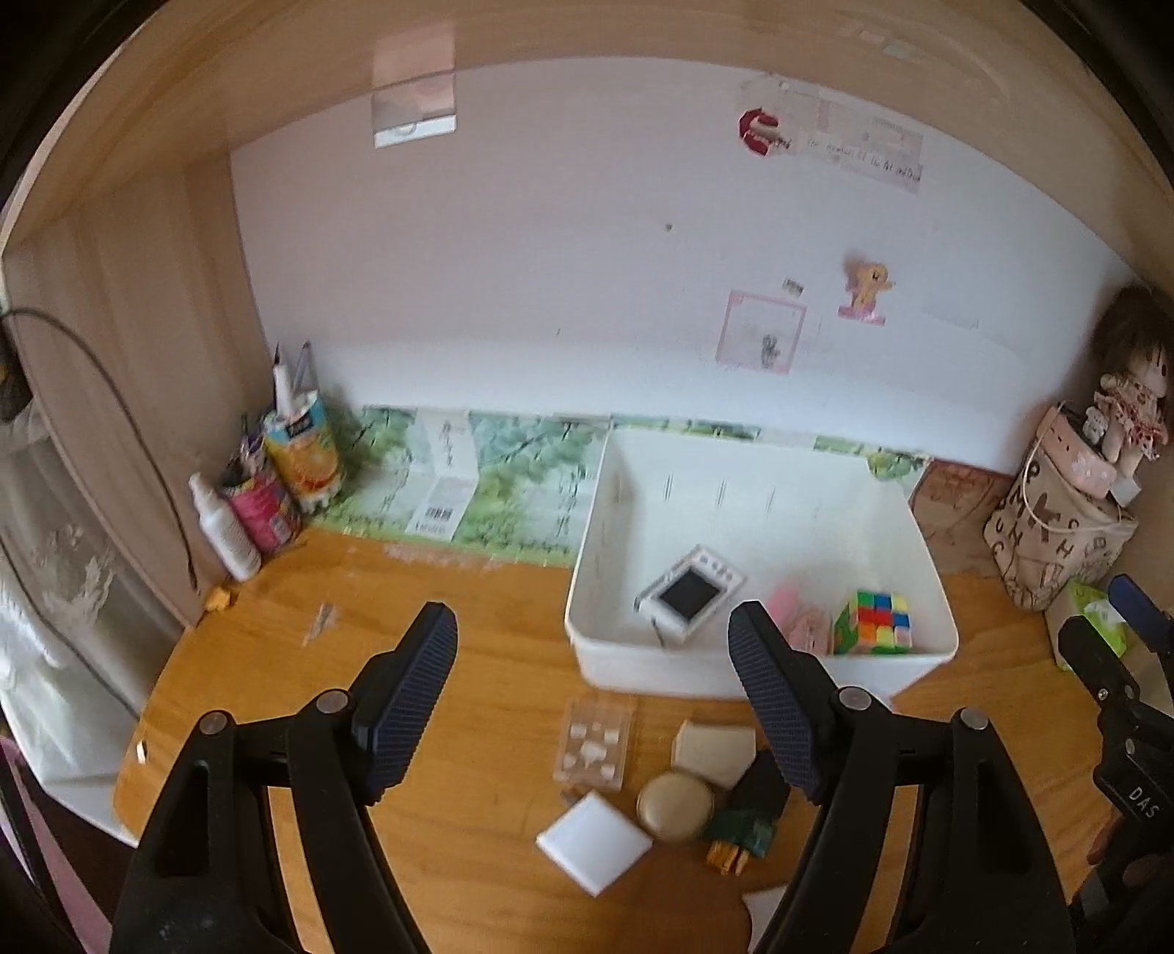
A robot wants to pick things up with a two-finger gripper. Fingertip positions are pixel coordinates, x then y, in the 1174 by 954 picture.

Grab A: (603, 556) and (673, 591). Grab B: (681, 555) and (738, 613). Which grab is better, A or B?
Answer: B

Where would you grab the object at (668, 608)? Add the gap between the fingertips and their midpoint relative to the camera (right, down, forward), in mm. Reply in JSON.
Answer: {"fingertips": [[655, 577], [721, 627]], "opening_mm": 76, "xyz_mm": [87, 97, 379]}

